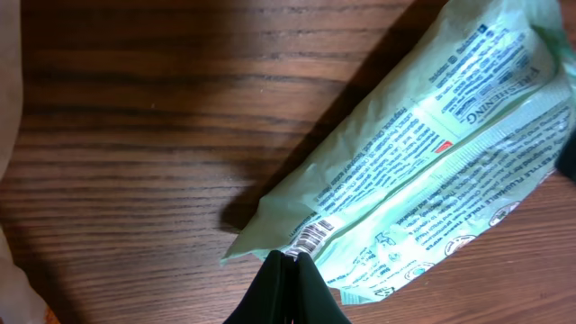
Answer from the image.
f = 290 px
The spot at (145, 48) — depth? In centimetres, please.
Roughly 8.0 centimetres from the viewpoint.
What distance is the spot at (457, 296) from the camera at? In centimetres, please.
Somewhere near 19.4 centimetres.
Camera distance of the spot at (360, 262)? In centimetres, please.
I'd say 11.3 centimetres.
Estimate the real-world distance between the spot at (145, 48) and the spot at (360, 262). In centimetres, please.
The distance is about 10.3 centimetres.
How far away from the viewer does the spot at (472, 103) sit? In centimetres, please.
I'd estimate 8.7 centimetres.
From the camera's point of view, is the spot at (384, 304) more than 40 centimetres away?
No.
